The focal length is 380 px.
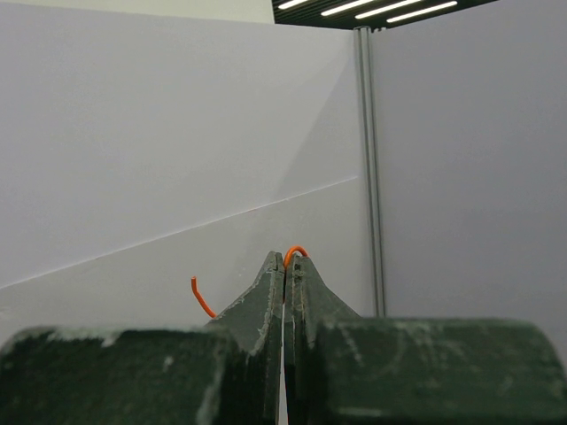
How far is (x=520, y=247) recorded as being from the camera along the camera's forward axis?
817 mm

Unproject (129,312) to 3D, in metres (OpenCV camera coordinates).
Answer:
(-0.250, 0.164, 0.630)

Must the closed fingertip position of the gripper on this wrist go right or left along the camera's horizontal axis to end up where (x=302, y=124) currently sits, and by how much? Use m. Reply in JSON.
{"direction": "right", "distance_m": 0.041}

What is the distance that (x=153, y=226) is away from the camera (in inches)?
25.43

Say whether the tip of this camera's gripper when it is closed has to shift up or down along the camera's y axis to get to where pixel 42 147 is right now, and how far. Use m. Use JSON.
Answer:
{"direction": "up", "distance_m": 0.107}

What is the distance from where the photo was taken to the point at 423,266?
1.003 meters

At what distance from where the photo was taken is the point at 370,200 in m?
1.062

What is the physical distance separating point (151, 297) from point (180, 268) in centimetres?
6.8

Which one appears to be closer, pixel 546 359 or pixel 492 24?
pixel 546 359

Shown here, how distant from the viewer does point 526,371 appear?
0.031 m

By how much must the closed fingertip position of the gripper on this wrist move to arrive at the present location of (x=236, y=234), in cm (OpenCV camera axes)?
(-9.6, 2.4, 61.5)

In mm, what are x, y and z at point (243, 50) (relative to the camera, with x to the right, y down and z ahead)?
(-77, -309, 733)

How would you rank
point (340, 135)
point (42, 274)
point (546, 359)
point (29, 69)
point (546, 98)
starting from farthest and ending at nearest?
1. point (340, 135)
2. point (546, 98)
3. point (42, 274)
4. point (29, 69)
5. point (546, 359)

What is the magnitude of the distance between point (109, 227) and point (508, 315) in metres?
0.869

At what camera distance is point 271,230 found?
32.57 inches

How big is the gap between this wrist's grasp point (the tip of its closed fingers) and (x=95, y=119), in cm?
52.5

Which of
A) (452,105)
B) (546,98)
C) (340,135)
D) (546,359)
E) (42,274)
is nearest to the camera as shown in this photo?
(546,359)

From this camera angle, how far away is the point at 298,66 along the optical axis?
836 millimetres

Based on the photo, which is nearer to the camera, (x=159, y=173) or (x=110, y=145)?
(x=110, y=145)

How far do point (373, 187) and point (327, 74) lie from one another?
12.96 inches

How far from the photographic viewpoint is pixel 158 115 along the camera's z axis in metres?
0.632

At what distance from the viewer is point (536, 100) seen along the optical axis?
0.732 metres

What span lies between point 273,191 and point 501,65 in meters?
0.536

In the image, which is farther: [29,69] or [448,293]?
[448,293]

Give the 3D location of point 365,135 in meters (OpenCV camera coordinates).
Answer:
(0.220, -0.205, 1.020)

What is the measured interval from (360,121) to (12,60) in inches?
29.58

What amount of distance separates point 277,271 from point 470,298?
0.952m
